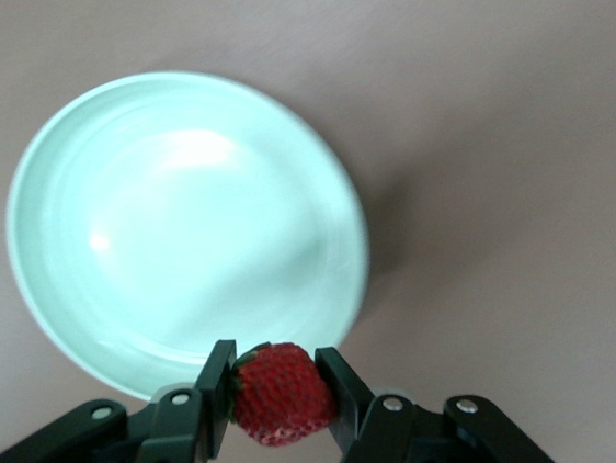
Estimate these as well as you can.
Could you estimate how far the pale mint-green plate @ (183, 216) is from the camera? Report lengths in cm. About 24.6cm from the camera.
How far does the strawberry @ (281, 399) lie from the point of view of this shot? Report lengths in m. Somewhere near 0.129m.
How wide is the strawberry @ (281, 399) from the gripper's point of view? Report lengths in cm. 3.1cm, roughly.
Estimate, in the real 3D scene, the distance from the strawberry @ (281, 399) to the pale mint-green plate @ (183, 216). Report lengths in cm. They're about 14.3cm apart.
